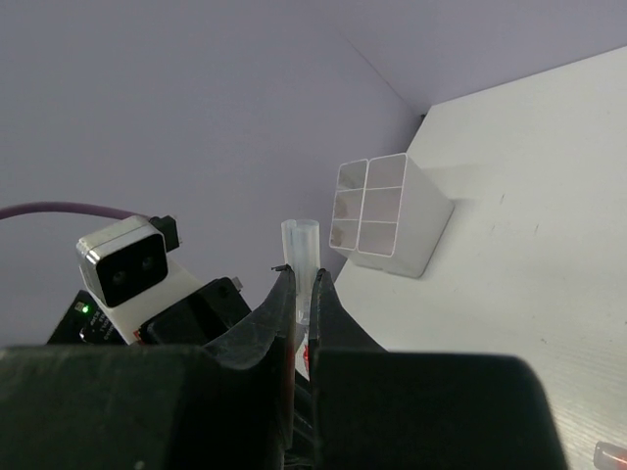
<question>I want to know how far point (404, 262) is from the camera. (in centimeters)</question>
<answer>Roughly 58.5 cm.</answer>
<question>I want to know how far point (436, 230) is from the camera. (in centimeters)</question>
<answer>Roughly 61.6 cm.</answer>
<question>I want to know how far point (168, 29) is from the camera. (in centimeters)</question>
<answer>Roughly 64.9 cm.</answer>
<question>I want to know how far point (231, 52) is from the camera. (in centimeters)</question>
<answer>Roughly 70.6 cm.</answer>
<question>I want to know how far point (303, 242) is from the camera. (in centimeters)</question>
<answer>Roughly 14.0 cm.</answer>
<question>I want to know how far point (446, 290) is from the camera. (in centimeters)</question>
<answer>Roughly 55.4 cm.</answer>
